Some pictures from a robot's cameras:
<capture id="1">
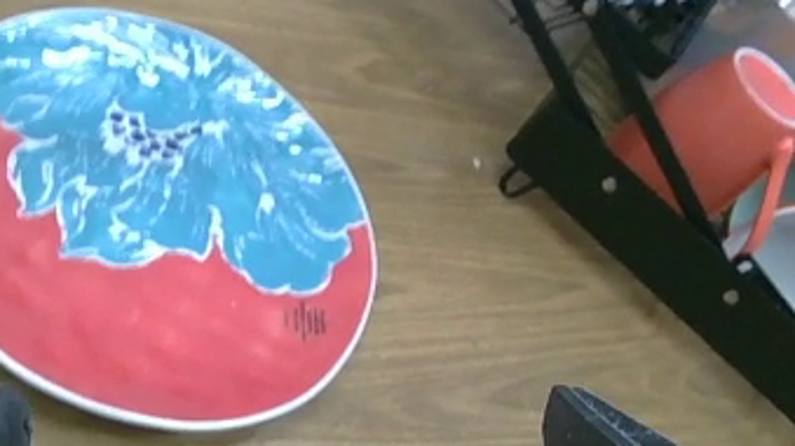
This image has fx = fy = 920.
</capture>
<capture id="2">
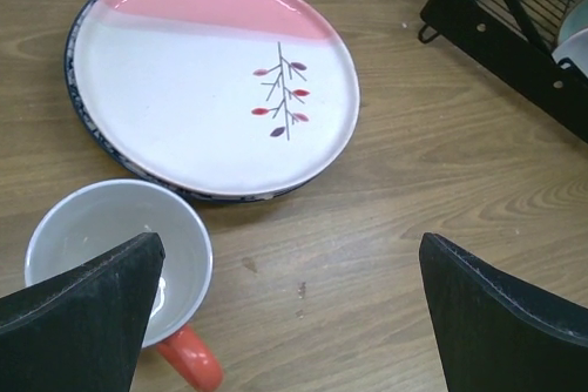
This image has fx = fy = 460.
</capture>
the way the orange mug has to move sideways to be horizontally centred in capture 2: right.
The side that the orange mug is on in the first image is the right.
